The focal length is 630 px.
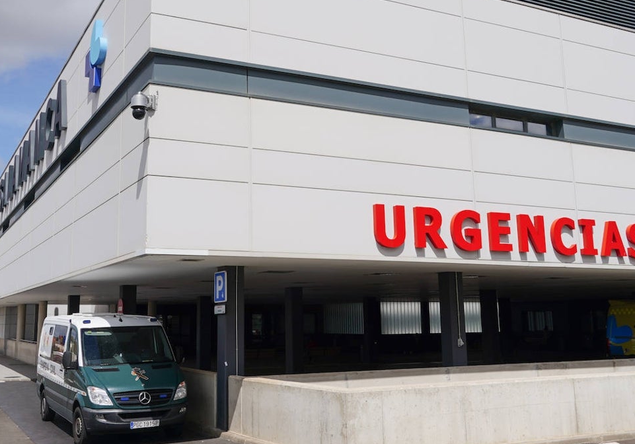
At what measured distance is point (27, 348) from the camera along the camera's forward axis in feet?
117

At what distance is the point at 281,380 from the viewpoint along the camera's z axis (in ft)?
42.5

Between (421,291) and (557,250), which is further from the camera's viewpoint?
(421,291)

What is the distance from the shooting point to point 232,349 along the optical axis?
529 inches

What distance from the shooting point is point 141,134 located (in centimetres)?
1248

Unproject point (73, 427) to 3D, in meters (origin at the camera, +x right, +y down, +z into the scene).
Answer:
(-4.89, 4.12, 12.60)

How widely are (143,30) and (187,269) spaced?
549cm

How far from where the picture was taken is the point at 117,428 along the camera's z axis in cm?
1160

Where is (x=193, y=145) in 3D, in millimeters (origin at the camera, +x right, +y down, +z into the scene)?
(-2435, -1508, 12328)

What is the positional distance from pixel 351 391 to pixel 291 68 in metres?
7.10

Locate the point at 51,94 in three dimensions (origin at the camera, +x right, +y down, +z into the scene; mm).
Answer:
(-9408, -4516, 22109)

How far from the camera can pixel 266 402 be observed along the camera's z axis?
11604mm

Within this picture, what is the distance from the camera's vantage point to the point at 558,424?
11.4 m

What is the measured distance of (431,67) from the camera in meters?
15.4

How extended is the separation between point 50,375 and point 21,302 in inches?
1078

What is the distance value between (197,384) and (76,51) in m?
10.8

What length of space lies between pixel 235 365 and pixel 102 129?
6688 mm

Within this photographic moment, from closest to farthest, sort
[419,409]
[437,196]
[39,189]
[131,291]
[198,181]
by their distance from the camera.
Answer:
[419,409]
[198,181]
[437,196]
[131,291]
[39,189]

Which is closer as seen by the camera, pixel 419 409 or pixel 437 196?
pixel 419 409

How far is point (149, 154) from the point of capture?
12.0 meters

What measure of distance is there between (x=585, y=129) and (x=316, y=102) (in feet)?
27.5

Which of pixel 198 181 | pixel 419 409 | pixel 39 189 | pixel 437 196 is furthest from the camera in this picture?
pixel 39 189

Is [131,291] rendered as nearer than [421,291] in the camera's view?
Yes
